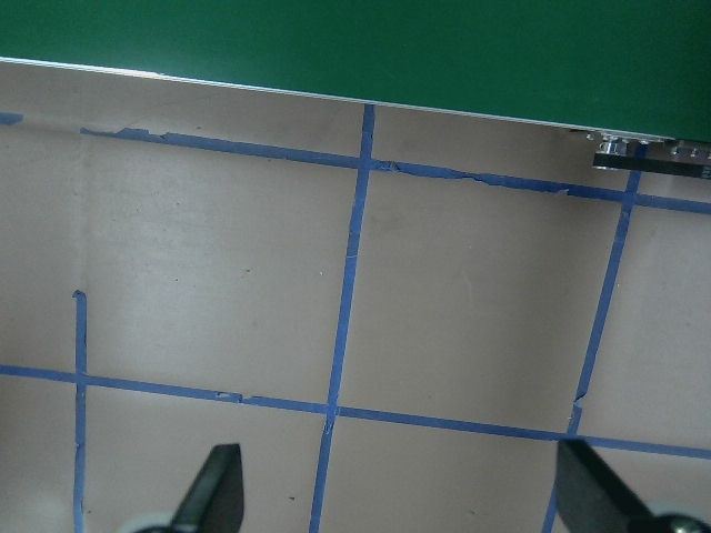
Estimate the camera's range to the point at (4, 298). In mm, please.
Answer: 479 mm
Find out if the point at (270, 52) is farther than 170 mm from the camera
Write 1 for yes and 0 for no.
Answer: 1
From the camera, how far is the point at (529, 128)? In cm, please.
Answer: 43.9 cm
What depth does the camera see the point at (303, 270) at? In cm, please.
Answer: 47.0 cm
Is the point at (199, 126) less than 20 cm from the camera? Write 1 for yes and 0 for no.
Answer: 0
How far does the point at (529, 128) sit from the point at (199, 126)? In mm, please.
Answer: 283 mm
